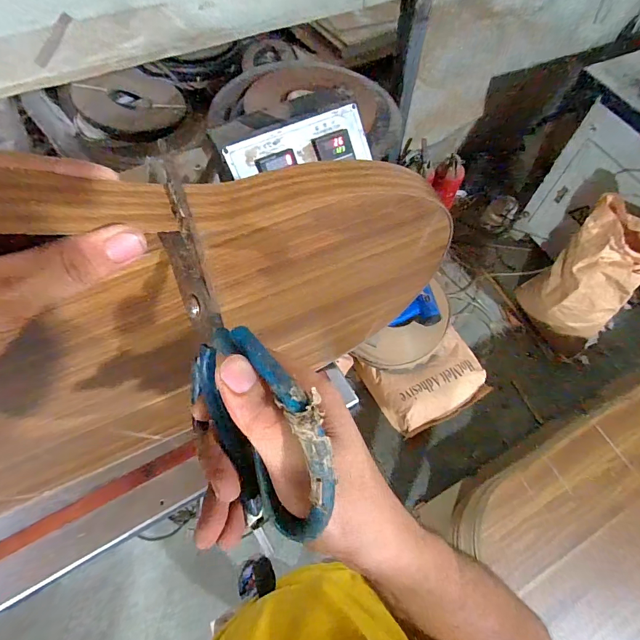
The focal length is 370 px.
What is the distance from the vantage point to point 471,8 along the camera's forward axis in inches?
53.20

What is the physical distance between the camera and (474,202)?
2030mm

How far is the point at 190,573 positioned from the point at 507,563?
1.033m

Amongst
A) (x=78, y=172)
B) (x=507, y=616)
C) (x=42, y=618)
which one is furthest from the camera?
(x=42, y=618)

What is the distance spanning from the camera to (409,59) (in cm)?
132.8

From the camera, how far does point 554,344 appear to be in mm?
1650

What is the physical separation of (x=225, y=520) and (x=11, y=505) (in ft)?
2.117

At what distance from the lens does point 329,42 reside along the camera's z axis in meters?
2.266

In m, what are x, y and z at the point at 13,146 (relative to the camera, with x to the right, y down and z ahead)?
(-1.102, -0.624, 1.418)

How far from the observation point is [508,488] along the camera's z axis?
0.983 metres

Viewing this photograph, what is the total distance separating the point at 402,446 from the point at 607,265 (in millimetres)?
1001

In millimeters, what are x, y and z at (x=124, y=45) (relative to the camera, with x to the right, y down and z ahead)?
(-497, -702, 1001)

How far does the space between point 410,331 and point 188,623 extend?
4.092ft

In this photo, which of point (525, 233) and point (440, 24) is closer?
point (440, 24)

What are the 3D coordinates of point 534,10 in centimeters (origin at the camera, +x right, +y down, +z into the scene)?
(85.8, -122.1, 145.1)

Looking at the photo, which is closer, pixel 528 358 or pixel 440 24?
pixel 440 24

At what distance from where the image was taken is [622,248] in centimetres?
116.4

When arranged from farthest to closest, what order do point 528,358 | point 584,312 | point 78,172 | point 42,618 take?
point 528,358 > point 584,312 > point 42,618 > point 78,172

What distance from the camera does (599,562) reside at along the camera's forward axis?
1.201 m

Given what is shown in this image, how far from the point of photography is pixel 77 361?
0.296m

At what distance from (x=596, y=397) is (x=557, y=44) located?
1548mm

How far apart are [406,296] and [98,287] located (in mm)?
432
